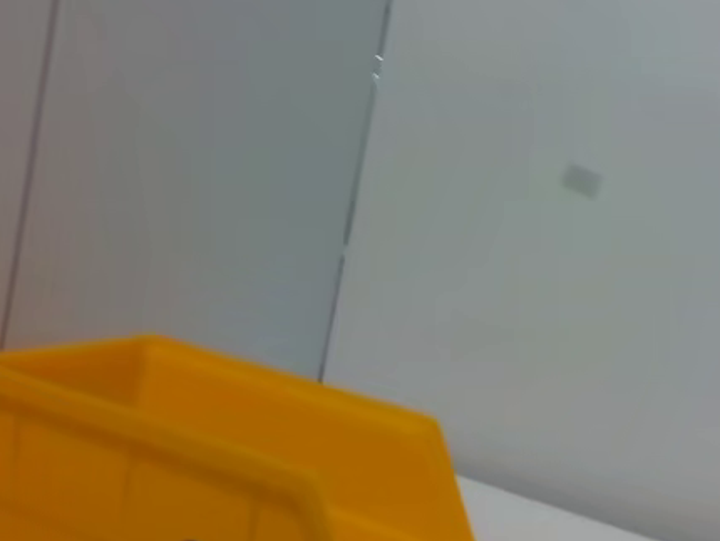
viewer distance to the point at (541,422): 0.86 m
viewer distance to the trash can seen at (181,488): 0.43 m
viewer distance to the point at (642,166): 0.82 m
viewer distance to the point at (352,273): 0.92 m
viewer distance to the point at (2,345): 0.56 m
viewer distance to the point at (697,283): 0.81 m
